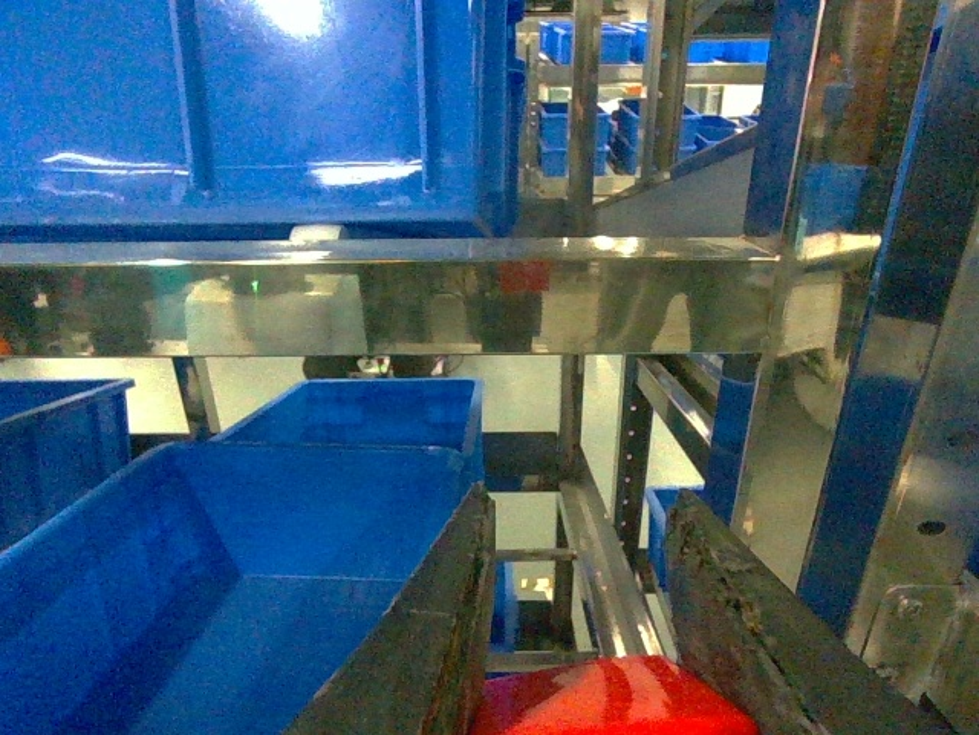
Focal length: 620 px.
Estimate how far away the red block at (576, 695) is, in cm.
7.4
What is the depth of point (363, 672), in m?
0.06
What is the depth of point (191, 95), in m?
0.26
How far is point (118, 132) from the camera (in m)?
0.27
